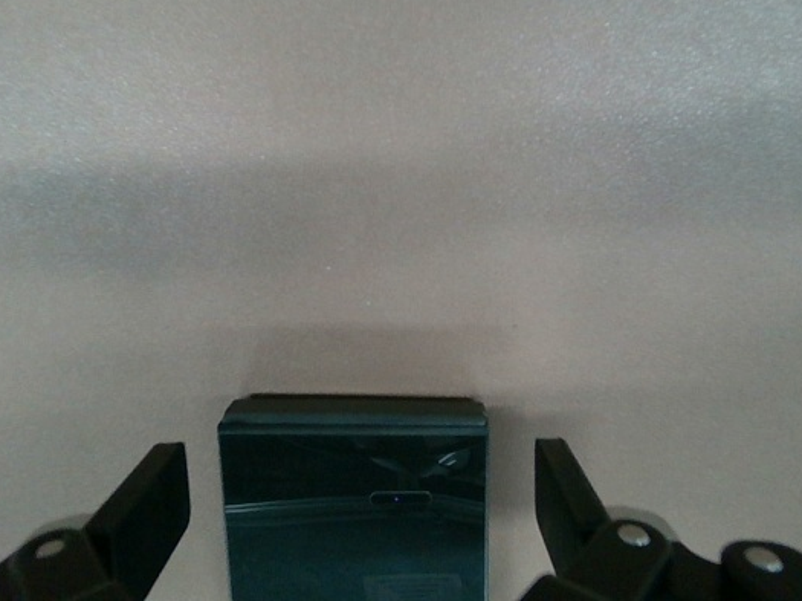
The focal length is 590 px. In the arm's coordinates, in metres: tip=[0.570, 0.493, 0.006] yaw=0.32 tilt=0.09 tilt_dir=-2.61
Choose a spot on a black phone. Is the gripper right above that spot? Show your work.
Black phone: at (353, 493)
Going straight down, the gripper lands at: (362, 451)
Error right in the image: about 0.000 m
Error up in the image: about -0.004 m
Image right, in the arm's axes = (cos(yaw), sin(yaw)) = (cos(0.32), sin(0.32)) = (0.949, 0.315)
Image up, in the arm's axes = (-sin(yaw), cos(yaw)) = (-0.315, 0.949)
Move = error right * image right + error up * image up = 0.000 * (0.949, 0.315) + (-0.004) * (-0.315, 0.949) = (0.001, -0.004) m
Goal = tip + move = (0.570, 0.493) + (0.001, -0.004) = (0.571, 0.489) m
Distance to move = sqrt(0.001^2 + (-0.004)^2) = 0.004 m
Lined up (within 0.02 m)? 0.004 < 0.02, so yes
